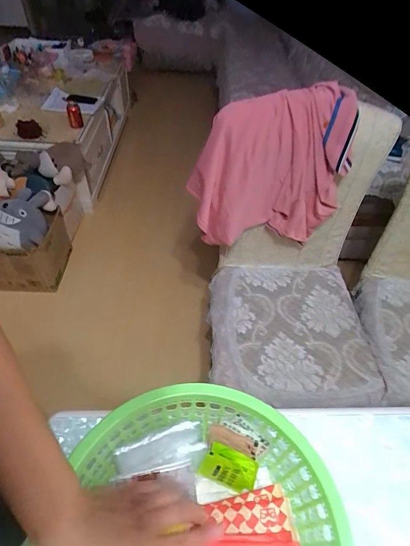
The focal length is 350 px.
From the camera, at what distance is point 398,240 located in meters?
1.079

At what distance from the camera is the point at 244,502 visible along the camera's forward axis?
437mm

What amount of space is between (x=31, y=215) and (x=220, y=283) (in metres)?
0.862

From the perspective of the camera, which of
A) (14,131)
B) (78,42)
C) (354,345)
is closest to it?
(354,345)

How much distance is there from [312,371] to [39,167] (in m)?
1.439

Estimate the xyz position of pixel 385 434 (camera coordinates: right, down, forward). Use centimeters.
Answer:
(28.1, 25.0, 53.8)

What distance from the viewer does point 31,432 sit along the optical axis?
1.076ft

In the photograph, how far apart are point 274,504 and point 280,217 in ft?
2.447

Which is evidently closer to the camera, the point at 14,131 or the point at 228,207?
the point at 228,207

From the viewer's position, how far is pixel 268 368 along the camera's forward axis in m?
0.924

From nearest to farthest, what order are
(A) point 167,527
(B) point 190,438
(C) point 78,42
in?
(A) point 167,527, (B) point 190,438, (C) point 78,42

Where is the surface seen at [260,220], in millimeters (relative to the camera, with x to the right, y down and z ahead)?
(163, -155, 1024)

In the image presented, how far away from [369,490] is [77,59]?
2.638 metres

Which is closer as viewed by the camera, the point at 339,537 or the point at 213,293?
the point at 339,537

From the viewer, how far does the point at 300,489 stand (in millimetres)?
434

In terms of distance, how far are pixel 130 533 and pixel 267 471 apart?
0.209 m

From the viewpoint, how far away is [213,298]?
3.668 ft

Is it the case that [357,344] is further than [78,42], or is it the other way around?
[78,42]

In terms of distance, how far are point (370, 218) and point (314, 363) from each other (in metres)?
0.856

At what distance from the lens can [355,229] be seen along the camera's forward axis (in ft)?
5.120

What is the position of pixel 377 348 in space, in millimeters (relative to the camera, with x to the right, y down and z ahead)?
(493, 215, 988)

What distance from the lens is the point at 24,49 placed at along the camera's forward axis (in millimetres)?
2012

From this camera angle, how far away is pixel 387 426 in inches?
21.44
